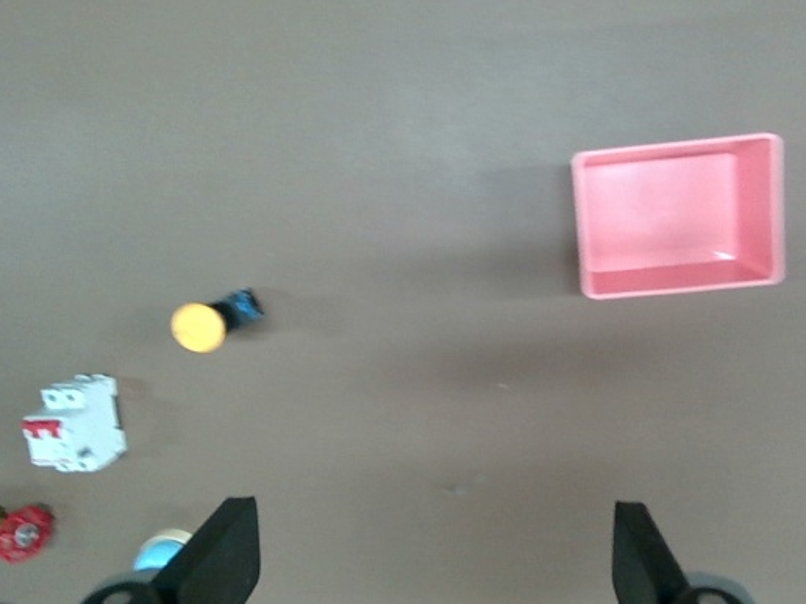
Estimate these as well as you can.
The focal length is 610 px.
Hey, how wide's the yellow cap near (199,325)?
43 millimetres, roughly.

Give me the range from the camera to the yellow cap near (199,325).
470 millimetres, roughly.

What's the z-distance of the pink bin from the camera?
Looks like 509 millimetres.

